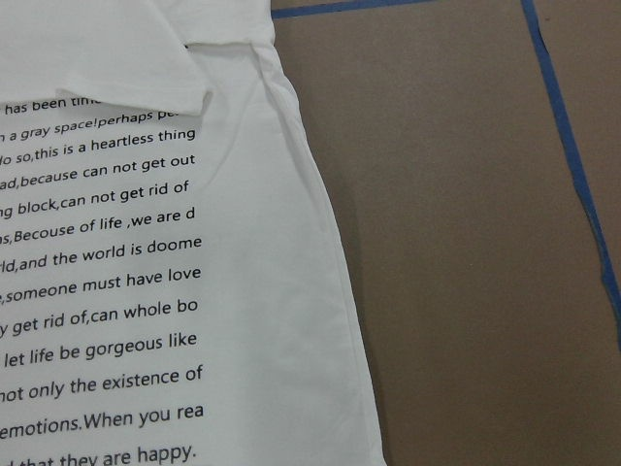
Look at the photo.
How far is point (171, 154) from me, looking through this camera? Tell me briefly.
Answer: 13.7 in or so.
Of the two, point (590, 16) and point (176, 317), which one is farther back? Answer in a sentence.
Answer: I'd go with point (590, 16).
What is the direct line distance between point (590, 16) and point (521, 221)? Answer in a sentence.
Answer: That's roughly 7.8 in.
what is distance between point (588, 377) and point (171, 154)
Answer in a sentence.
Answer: The distance is about 12.8 in.
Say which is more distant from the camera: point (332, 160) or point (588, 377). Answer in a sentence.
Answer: Point (332, 160) is further.
